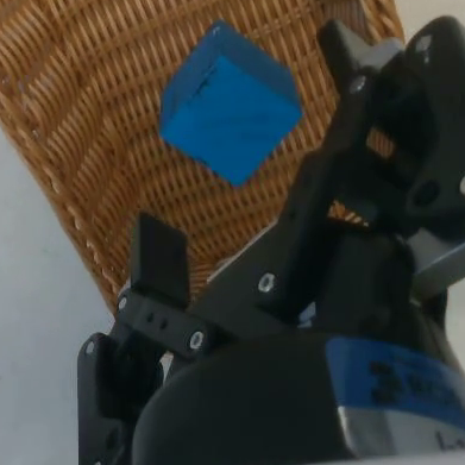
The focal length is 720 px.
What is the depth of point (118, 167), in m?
0.42
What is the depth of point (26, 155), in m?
0.37
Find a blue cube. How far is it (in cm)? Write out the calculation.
Location: (230, 100)
Opposite edges: (192, 158), (267, 55)
Span in pixels = √((267 - 192)² + (158 - 55)²) = 127 px
Physical span ≈ 6.4 cm
Depth = focal length × physical span / span in pixels = 720 × 6.4 / 127 = 36.3 cm
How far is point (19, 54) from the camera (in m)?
0.36
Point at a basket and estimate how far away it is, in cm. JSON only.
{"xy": [71, 95], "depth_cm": 38.7}
